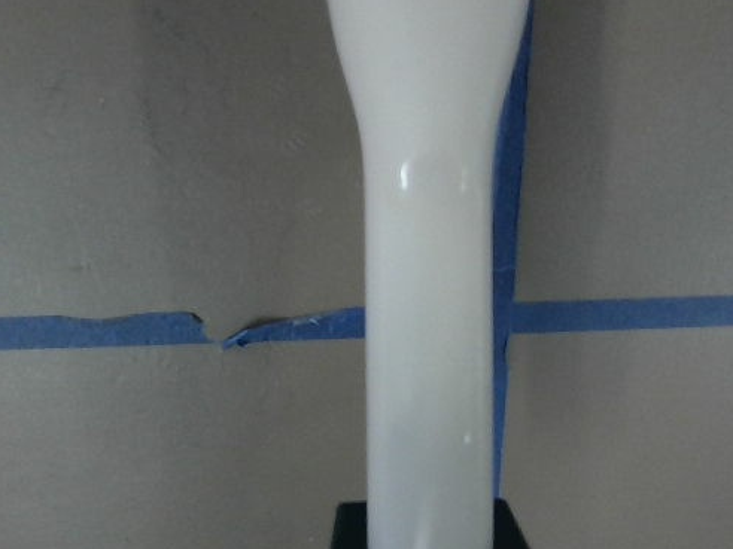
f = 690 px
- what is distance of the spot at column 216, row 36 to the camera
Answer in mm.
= 169
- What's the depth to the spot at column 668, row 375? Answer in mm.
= 208
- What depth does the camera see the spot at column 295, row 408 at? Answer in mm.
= 204
